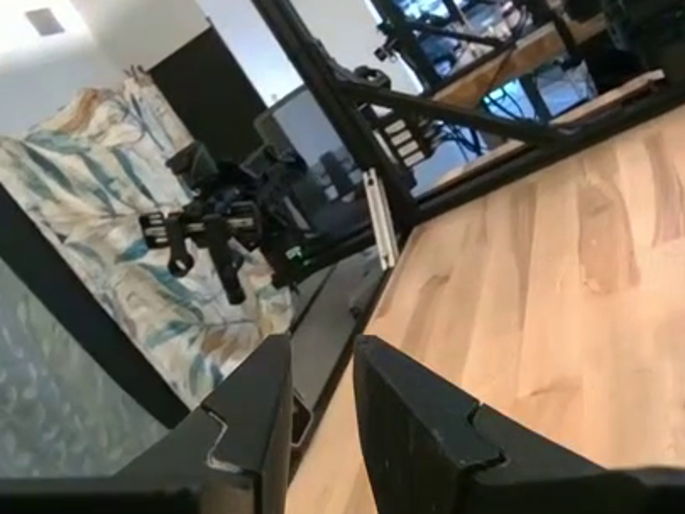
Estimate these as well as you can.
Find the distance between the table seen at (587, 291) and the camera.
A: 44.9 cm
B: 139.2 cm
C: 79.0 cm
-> A: 44.9 cm
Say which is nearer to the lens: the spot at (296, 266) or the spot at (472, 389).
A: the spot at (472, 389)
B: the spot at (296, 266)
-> A: the spot at (472, 389)
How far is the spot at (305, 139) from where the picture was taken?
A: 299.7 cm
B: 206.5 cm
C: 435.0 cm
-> A: 299.7 cm
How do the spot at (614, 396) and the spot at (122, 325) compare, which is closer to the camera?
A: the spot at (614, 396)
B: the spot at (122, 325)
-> A: the spot at (614, 396)
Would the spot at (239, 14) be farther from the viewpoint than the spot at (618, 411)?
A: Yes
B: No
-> A: Yes
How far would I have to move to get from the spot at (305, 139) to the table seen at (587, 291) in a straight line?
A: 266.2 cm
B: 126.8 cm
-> A: 266.2 cm
